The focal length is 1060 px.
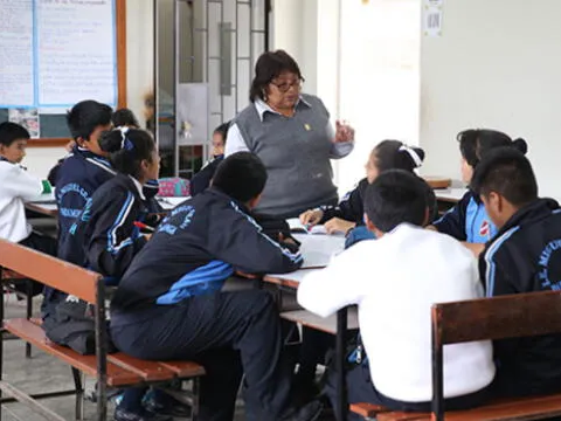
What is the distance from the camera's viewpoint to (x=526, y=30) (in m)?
6.43

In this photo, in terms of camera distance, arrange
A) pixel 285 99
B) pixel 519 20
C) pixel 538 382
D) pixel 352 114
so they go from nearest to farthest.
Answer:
1. pixel 538 382
2. pixel 285 99
3. pixel 519 20
4. pixel 352 114

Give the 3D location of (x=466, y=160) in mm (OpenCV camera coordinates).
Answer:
(677, -180, 3833)

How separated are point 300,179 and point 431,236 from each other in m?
1.83

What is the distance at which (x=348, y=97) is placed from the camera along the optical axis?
9.69m

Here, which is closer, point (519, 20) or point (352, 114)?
point (519, 20)

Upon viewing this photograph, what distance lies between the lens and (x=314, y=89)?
875 cm

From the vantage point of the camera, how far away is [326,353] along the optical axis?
3787 millimetres

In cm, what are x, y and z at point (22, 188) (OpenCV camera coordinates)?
(-128, -11, 526)

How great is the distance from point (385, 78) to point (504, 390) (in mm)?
8052

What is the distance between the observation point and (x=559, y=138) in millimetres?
6259

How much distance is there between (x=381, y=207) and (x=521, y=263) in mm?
399

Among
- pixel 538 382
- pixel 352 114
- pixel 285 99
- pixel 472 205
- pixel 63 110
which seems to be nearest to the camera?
pixel 538 382

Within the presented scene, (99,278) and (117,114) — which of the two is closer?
(99,278)

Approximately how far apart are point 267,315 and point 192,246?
1.05 feet

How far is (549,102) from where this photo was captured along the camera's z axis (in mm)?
6298

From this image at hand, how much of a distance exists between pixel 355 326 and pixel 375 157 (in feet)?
2.91

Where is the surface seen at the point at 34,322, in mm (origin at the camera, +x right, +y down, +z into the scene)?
(-908, 412, 3922)

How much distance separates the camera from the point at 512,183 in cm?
288

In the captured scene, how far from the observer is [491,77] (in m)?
6.70

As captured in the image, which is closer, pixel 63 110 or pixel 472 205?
pixel 472 205

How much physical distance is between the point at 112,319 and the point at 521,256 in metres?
1.35

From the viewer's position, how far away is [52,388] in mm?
4548
